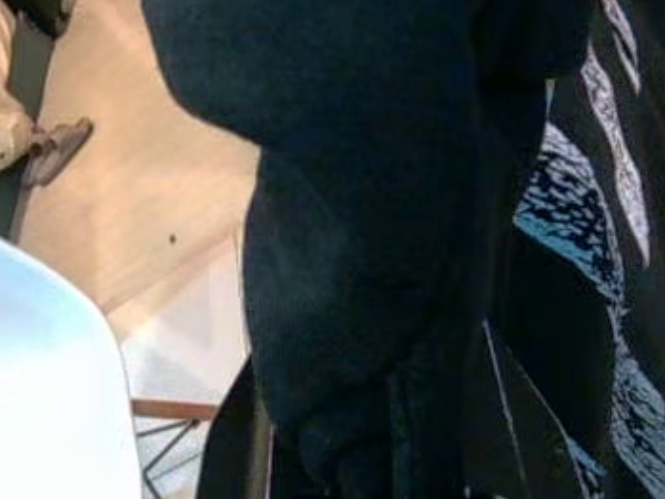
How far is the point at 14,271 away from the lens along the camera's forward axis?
92.9 centimetres

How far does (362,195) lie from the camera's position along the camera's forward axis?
61mm

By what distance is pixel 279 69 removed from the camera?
6.2cm

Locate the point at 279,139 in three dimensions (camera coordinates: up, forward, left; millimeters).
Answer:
(9, 63, 4)

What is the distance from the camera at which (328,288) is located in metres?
0.064

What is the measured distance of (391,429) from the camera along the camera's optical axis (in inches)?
2.56

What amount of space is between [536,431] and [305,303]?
0.96 inches

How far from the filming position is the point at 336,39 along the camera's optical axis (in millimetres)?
60

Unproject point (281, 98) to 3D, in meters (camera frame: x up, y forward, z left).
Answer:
(0.012, 0.062, 0.004)

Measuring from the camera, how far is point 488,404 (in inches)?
2.79

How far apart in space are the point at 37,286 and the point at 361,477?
0.946 meters

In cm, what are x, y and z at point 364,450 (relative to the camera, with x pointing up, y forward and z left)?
(-1.7, 6.6, -0.3)

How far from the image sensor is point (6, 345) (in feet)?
3.174

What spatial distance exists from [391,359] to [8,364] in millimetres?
1012

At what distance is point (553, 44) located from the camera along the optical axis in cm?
7.6
